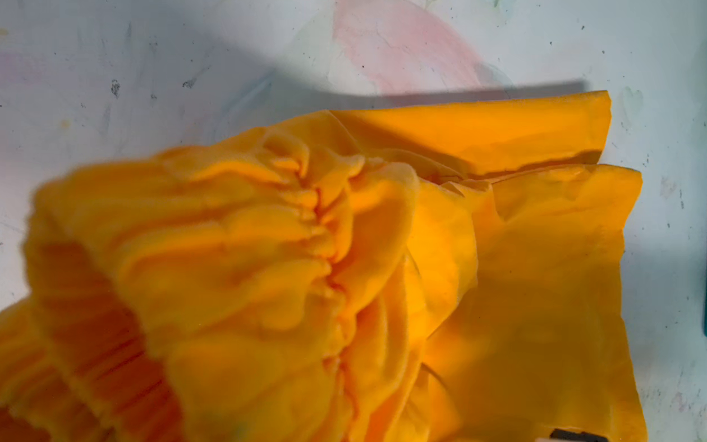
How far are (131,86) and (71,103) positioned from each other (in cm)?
3.4

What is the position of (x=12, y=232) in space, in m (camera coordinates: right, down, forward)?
(-0.181, 0.004, 0.171)

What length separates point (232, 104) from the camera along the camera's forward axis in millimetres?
242

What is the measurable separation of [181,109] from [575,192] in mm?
333

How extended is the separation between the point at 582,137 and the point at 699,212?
0.27 m

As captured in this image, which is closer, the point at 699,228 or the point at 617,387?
the point at 617,387

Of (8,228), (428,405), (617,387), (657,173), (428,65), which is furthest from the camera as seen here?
(657,173)

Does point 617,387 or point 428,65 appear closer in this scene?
point 428,65

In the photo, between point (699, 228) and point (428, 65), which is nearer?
point (428, 65)

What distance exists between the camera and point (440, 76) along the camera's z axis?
0.34 metres

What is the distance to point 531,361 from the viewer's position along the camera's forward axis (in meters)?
0.33

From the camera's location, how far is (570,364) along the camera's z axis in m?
0.35

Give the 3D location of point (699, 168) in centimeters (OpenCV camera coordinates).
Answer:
(39.7, -5.1, 55.2)

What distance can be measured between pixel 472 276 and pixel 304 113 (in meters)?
0.17

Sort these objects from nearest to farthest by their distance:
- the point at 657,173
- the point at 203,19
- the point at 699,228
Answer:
1. the point at 203,19
2. the point at 657,173
3. the point at 699,228

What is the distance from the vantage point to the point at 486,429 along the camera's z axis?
28.7 cm

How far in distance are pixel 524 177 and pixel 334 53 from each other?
18.3 cm

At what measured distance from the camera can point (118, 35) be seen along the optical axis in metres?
0.21

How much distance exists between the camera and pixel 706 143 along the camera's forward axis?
559 millimetres

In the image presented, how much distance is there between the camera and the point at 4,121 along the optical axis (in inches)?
6.85

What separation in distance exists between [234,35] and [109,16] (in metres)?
0.07

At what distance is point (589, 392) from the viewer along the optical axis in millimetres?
350

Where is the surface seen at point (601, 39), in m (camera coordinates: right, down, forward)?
(0.233, -0.161, 0.454)
